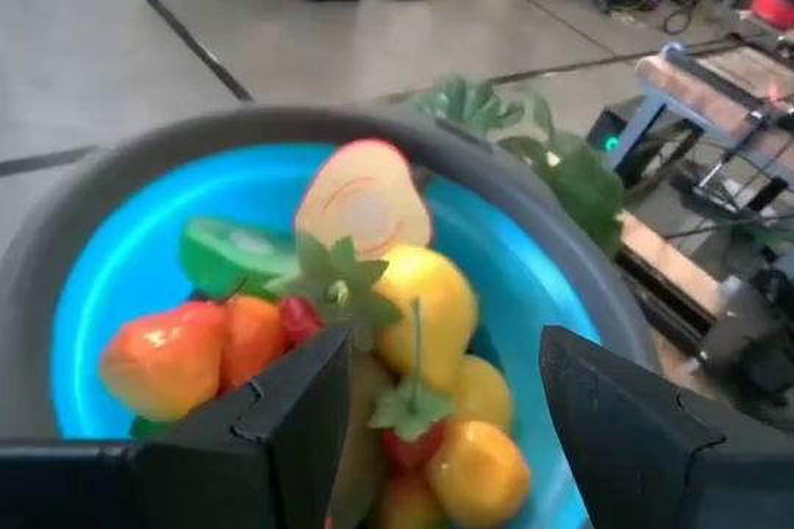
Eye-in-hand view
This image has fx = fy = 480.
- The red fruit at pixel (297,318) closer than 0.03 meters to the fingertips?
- no
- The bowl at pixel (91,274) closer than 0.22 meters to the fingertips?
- yes
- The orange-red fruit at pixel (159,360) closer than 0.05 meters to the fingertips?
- no
